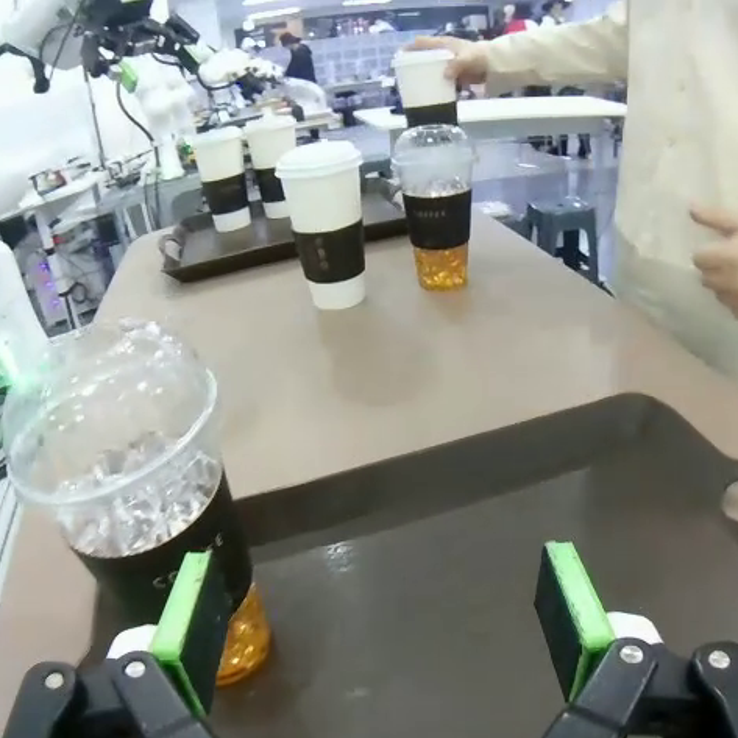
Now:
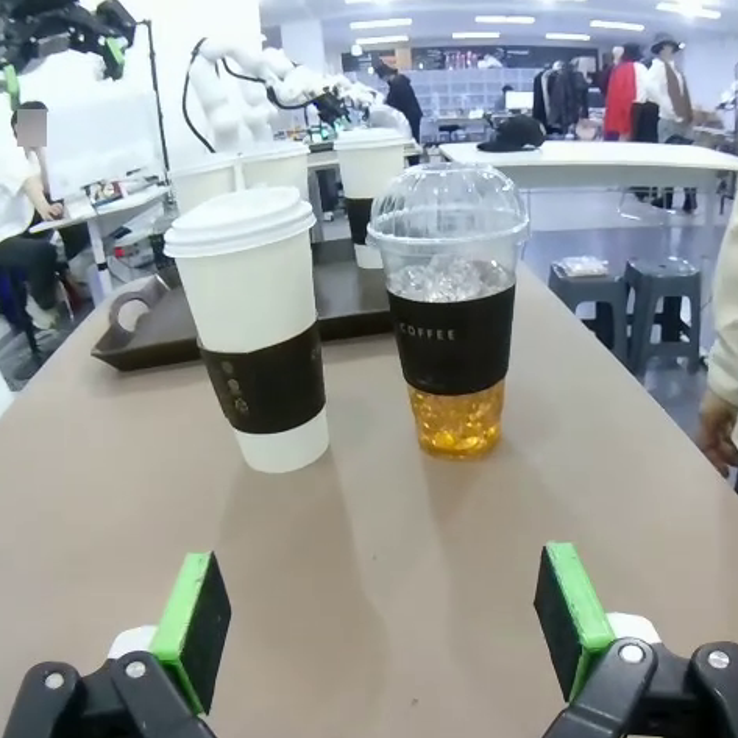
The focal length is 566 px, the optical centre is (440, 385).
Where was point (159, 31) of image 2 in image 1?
hidden
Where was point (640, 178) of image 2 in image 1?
[536, 129]
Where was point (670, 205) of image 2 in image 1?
[565, 151]
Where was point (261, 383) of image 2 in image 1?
[334, 251]
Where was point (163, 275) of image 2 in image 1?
[182, 223]
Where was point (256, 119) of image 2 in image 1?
[178, 101]
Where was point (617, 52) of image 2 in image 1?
[508, 10]
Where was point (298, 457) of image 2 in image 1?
[351, 299]
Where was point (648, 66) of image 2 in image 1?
[539, 23]
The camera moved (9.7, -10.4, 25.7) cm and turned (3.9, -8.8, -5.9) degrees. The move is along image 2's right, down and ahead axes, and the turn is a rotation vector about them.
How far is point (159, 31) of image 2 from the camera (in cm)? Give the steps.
Match in image 1: hidden, so can't triangulate
Estimated depth: about 198.4 cm
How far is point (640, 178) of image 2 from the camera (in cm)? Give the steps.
Match in image 1: (536, 129)
Lens distortion: too large to triangulate
Estimated depth: about 179.2 cm
